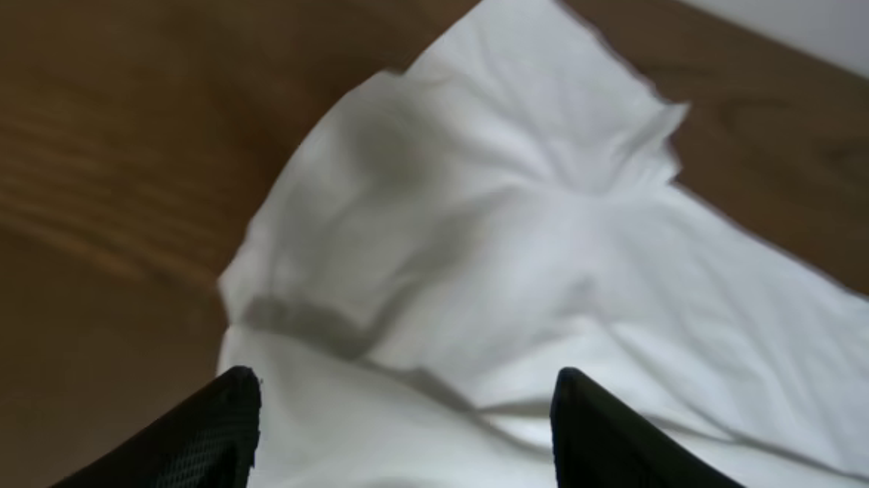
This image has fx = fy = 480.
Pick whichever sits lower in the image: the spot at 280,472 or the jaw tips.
The spot at 280,472 is lower in the image.

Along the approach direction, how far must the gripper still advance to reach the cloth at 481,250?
About 7.5 in.

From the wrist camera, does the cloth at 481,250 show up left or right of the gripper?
Right, that's it.

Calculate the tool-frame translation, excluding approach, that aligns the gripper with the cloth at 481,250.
Go 2.0 in to the right and 2.9 in down.

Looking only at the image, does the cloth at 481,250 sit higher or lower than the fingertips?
The cloth at 481,250 is higher in the image.

